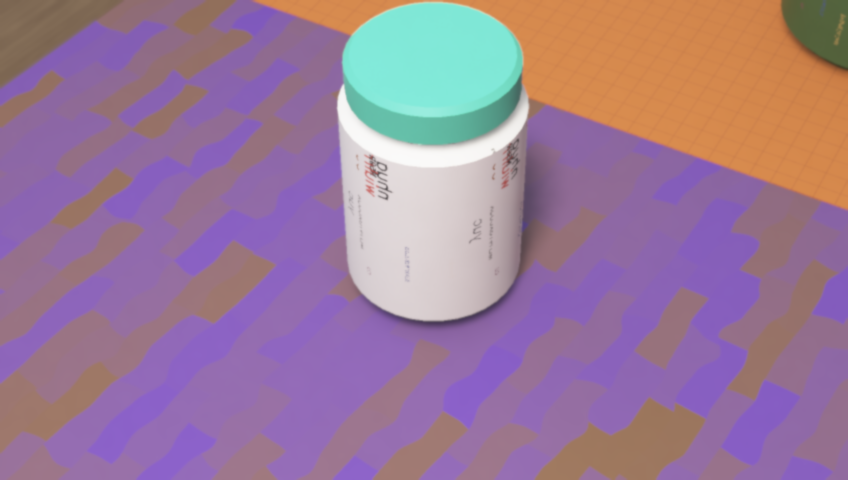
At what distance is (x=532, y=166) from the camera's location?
1.821ft

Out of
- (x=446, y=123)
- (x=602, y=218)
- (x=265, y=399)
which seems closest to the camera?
(x=446, y=123)

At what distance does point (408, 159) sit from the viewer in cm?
44.3

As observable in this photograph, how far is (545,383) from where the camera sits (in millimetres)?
481

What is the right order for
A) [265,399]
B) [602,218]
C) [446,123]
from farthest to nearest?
[602,218]
[265,399]
[446,123]

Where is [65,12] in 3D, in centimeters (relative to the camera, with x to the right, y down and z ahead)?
(-44.6, -28.3, 181.0)

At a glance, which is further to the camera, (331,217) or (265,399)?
(331,217)

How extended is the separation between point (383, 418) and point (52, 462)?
10.6 cm

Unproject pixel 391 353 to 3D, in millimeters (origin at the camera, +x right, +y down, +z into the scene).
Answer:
(-11, 38, 491)

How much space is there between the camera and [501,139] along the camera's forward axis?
0.45 meters

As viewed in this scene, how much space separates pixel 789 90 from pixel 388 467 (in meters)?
0.24

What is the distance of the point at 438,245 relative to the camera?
1.532 feet

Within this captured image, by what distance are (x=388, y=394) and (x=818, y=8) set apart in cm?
24.3

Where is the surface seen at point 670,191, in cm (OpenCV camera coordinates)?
(9.2, -1.8, 54.5)

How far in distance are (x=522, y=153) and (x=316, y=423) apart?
0.359 feet

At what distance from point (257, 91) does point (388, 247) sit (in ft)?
0.47

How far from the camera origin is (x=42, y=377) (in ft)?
1.59

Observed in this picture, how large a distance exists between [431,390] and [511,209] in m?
0.07

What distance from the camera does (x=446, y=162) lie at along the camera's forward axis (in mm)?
443

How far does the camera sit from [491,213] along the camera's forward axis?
46.5 cm

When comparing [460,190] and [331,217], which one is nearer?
[460,190]

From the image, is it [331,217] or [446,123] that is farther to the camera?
[331,217]

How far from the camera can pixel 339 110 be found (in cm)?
46.1
